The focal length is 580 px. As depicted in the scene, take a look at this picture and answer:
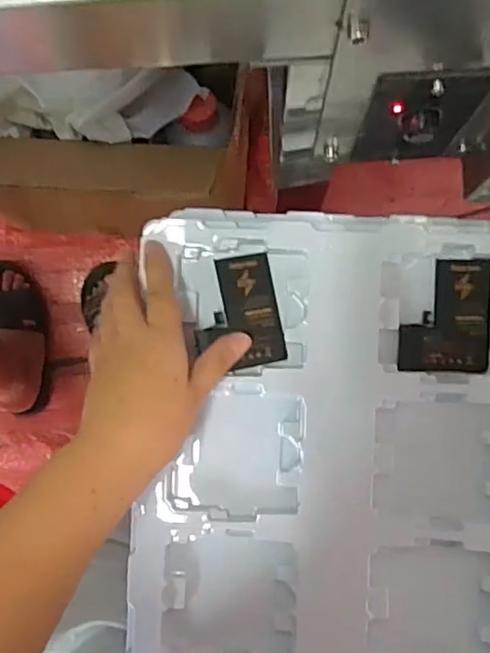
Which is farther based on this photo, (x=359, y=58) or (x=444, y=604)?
(x=359, y=58)

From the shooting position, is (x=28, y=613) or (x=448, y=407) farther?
(x=448, y=407)

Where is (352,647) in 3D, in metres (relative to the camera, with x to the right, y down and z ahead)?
(0.073, 0.217, 0.372)

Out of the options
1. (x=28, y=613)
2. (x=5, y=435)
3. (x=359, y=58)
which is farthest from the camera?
(x=5, y=435)

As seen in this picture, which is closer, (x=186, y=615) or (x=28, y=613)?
(x=28, y=613)

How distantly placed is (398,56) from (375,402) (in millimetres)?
248

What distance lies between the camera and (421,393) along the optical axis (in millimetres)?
395

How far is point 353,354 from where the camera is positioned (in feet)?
1.297

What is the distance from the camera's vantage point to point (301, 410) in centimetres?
39.6

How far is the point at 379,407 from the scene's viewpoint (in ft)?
1.291

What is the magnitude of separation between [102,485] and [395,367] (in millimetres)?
209

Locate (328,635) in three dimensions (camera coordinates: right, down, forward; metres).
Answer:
(0.057, 0.210, 0.373)

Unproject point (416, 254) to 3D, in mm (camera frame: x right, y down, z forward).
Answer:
(117, -48, 406)

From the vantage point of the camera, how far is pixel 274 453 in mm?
397

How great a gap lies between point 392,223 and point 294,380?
12.5cm

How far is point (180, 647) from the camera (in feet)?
1.235

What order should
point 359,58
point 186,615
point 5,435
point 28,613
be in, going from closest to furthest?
1. point 28,613
2. point 186,615
3. point 359,58
4. point 5,435

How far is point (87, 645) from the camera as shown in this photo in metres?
0.421

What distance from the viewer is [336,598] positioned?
14.83 inches

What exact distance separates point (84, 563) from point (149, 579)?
0.093m

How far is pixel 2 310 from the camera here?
949mm

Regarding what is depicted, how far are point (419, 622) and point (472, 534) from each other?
0.071 meters

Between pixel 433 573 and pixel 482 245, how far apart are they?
0.740 ft
